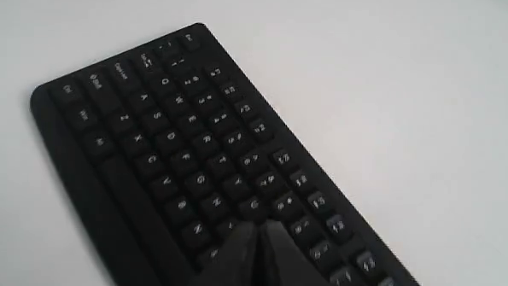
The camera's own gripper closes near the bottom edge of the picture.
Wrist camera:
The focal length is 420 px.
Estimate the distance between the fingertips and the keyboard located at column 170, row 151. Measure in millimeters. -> 163 mm
